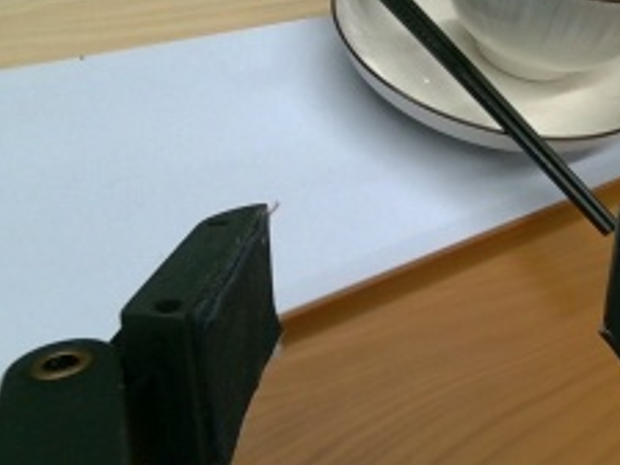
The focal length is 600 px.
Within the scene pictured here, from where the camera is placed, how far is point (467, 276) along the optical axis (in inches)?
9.03

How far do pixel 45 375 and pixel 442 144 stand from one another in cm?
23.9

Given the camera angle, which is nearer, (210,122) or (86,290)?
(86,290)

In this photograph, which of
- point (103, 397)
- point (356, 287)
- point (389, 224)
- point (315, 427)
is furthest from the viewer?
point (389, 224)

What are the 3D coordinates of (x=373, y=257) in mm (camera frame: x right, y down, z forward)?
(26, 10, 239)

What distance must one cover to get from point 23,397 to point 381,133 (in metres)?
0.237

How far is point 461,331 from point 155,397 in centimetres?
15.8

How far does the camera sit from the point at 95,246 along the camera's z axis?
237 mm

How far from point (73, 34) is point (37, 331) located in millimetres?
195

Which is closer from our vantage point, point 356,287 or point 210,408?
point 210,408

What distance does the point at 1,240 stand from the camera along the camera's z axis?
9.34 inches

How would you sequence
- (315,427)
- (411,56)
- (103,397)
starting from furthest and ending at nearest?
(411,56) → (315,427) → (103,397)

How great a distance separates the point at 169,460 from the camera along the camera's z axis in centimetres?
7.9

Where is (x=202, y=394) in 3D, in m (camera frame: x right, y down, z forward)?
(-0.013, 0.020, 0.076)

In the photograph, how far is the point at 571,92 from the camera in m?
0.305

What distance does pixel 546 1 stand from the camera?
24.8 centimetres

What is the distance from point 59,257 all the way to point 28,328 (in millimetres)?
30

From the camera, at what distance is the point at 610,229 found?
22.1cm

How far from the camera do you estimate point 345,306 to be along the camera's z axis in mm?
213

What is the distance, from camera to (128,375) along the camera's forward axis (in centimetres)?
7.7

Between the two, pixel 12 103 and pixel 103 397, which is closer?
pixel 103 397

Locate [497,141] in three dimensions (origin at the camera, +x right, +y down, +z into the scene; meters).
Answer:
(0.083, -0.040, 0.257)

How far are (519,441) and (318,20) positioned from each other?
9.93 inches
